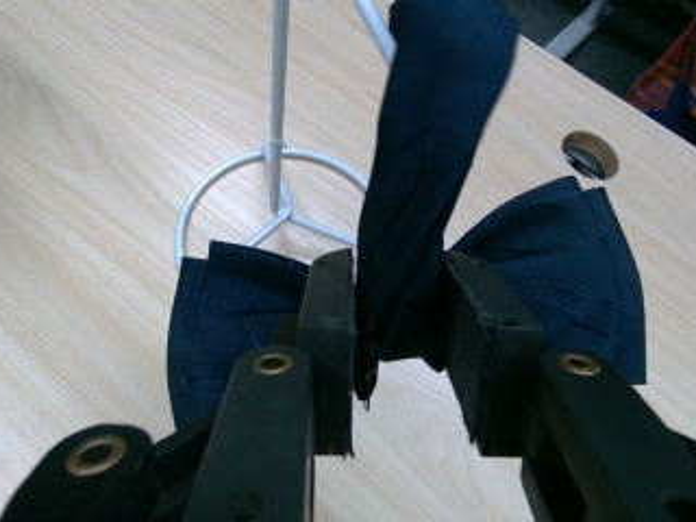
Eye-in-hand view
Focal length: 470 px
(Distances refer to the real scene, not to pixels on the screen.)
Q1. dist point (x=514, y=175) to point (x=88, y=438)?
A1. 343 millimetres

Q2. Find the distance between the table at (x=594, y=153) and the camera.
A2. 394 millimetres

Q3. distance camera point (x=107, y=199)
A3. 294 millimetres

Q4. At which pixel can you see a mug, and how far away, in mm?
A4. Not in this picture

